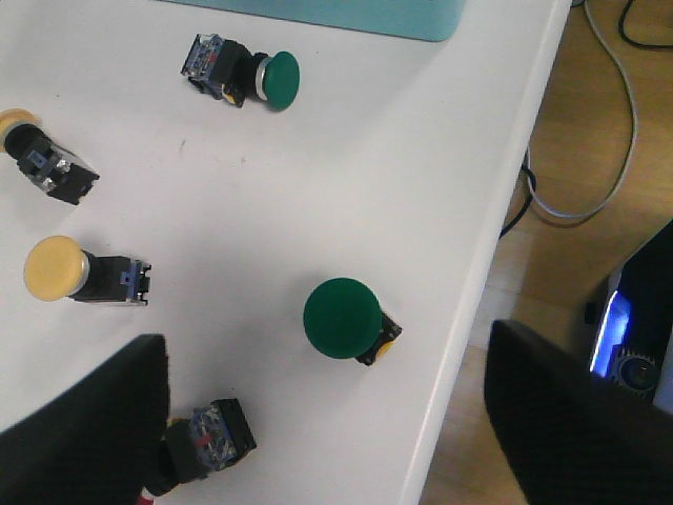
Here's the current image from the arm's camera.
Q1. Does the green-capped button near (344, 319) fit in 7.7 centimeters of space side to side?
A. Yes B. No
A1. A

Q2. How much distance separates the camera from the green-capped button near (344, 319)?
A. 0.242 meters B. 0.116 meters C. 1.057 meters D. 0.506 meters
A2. A

